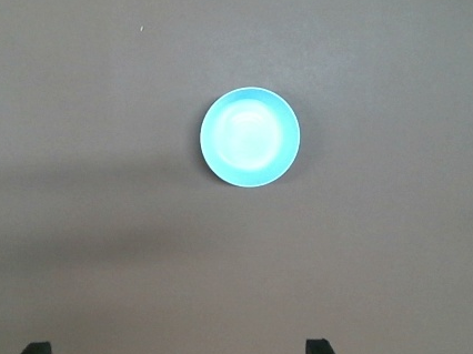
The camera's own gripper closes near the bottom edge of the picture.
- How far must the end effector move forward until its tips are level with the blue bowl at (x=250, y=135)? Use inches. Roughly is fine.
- Around 16 inches
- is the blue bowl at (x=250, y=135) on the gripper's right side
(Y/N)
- Y
